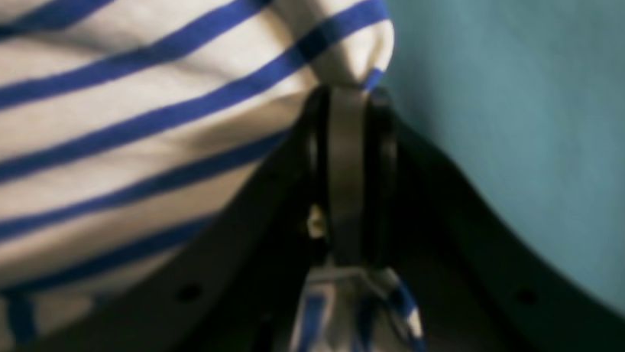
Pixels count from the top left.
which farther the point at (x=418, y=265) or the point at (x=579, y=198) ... the point at (x=579, y=198)
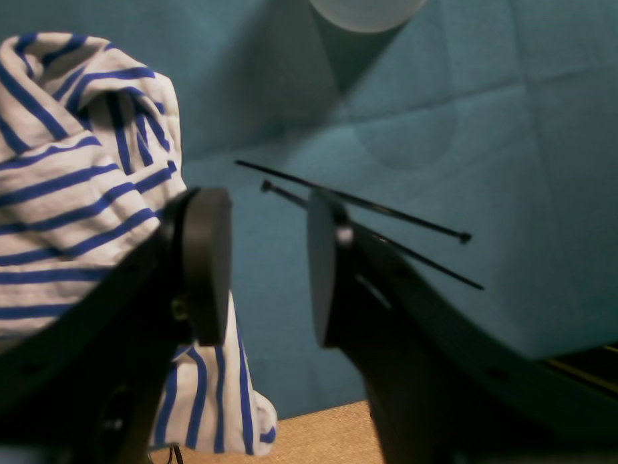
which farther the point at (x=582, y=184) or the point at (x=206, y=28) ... the point at (x=582, y=184)
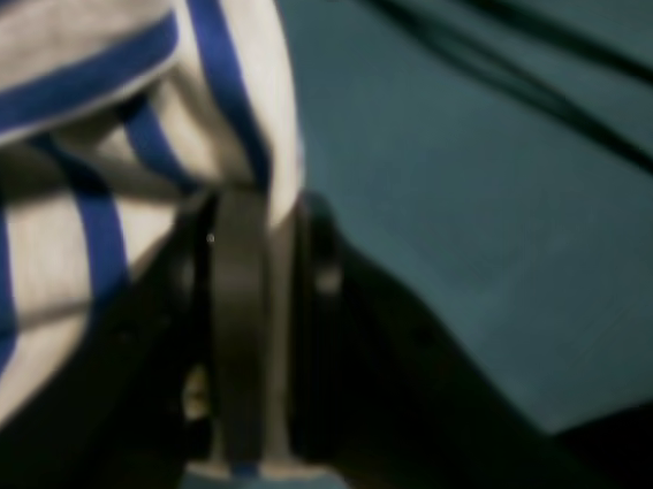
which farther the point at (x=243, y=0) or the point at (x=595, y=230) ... the point at (x=595, y=230)
